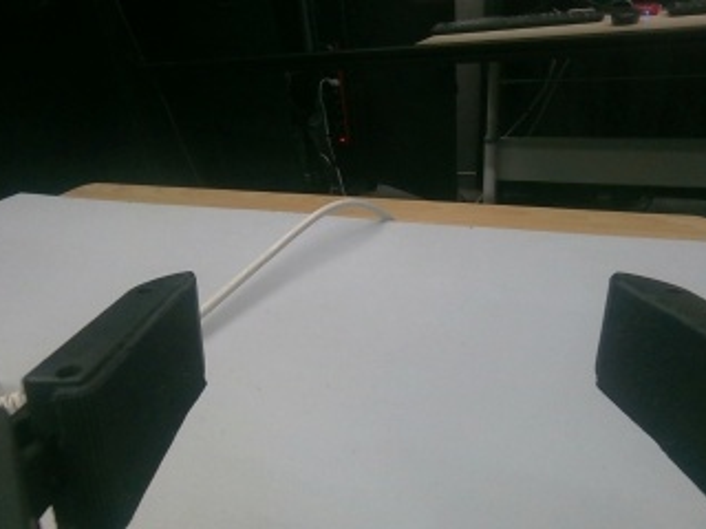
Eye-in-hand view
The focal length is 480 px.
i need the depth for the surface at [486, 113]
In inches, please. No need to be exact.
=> 64 in
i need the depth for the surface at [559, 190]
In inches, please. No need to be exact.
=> 79 in
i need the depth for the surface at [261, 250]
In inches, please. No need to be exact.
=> 16 in
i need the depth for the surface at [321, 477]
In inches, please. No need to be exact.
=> 8 in
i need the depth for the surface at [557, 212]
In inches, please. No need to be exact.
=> 19 in
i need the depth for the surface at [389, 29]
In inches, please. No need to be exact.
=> 76 in
